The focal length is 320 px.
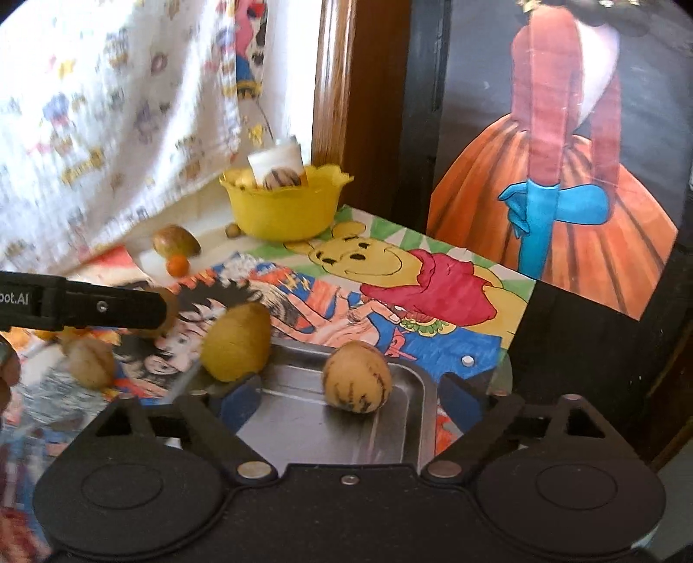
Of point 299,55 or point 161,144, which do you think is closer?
point 161,144

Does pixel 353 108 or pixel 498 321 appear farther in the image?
pixel 353 108

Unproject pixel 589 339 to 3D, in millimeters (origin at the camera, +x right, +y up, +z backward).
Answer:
(590, -105, -635)

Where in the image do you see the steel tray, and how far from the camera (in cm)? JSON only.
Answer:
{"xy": [407, 433], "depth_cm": 21.6}

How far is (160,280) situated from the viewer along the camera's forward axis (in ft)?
1.26

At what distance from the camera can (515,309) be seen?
0.38 metres

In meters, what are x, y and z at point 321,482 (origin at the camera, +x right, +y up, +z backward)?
(-0.005, -0.034, -0.054)

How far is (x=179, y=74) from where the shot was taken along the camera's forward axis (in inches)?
13.97

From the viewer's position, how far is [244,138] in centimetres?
49.4

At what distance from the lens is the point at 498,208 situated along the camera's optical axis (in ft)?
2.12

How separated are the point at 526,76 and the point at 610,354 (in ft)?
2.22

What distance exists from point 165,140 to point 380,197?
0.49m

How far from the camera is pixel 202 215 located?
52.1 centimetres

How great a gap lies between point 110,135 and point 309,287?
34.3 centimetres

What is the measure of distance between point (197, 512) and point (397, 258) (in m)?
0.46

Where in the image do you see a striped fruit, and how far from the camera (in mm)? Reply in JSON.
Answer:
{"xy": [358, 376], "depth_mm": 216}

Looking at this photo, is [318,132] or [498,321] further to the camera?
[318,132]

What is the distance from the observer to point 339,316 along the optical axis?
33.0 centimetres

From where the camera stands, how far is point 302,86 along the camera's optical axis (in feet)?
1.75
